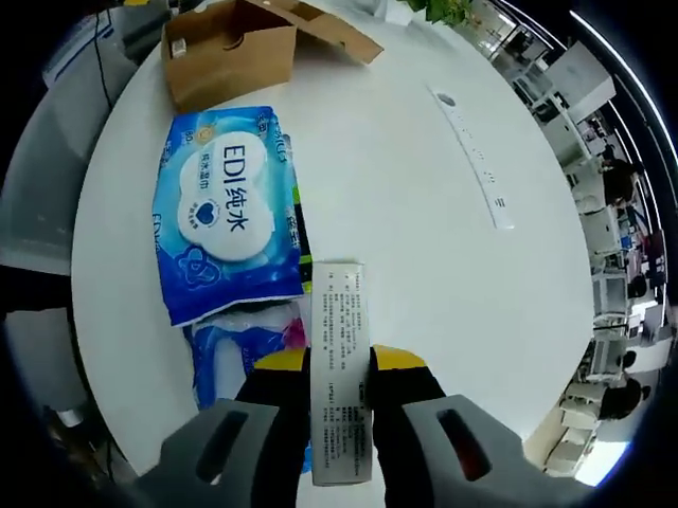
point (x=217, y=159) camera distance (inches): 6
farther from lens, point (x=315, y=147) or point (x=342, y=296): point (x=315, y=147)
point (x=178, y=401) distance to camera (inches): 5
